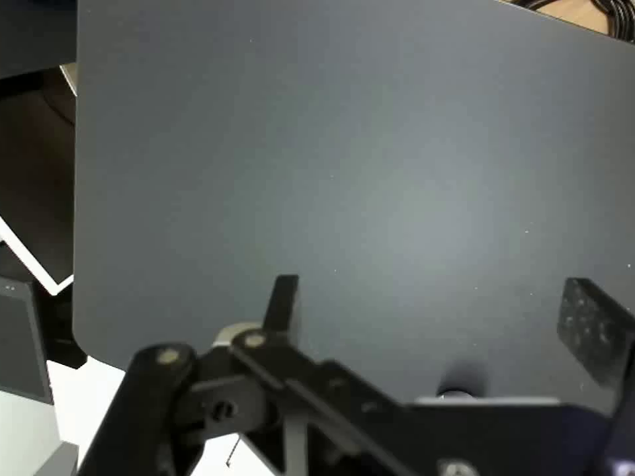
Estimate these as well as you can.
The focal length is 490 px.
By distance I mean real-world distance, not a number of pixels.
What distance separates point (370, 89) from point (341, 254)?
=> 0.212 m
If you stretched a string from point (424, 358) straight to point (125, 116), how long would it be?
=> 0.509 m
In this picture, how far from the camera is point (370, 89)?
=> 0.529 m
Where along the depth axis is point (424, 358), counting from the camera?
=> 0.673 m
